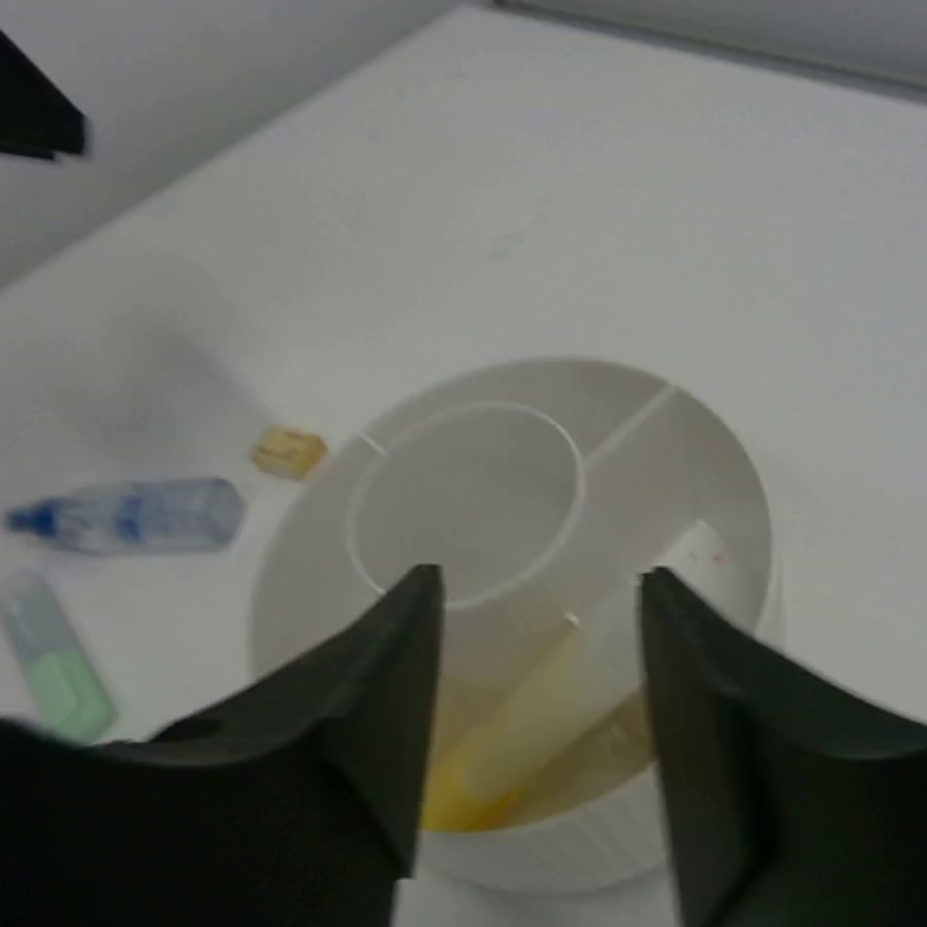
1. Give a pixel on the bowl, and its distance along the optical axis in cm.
(541, 849), 17.6 cm
